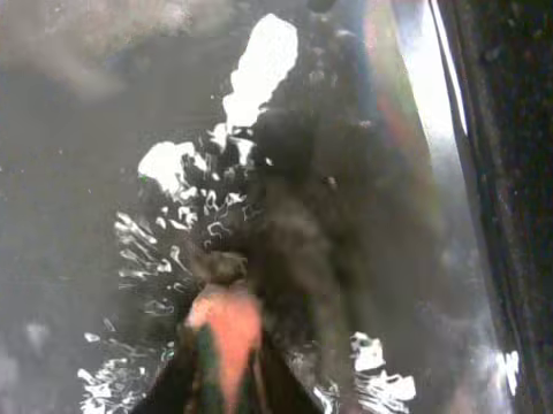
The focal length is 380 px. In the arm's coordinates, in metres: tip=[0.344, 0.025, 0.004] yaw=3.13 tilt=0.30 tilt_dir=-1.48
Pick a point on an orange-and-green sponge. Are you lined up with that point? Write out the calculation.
Orange-and-green sponge: at (228, 328)
Going straight down, the gripper lands at: (226, 326)
Offset right in the picture ≈ 0.001 m
Offset up in the picture ≈ 0.008 m
Picture right, in the arm's axes = (cos(yaw), sin(yaw)) = (cos(3.13), sin(3.13)) = (-1.000, 0.012)
Picture up, in the arm's axes = (-sin(yaw), cos(yaw)) = (-0.012, -1.000)
Move = offset right × picture right + offset up × picture up = 0.001 × (-1.000, 0.012) + 0.008 × (-0.012, -1.000) = (-0.001, -0.008) m
New position = tip + move = (0.344, 0.025) + (-0.001, -0.008) = (0.343, 0.017) m
Length of the move = √((-0.001)² + (-0.008)²) = 0.008 m
Lined up (within 0.02 m)? 0.008 < 0.02, so yes
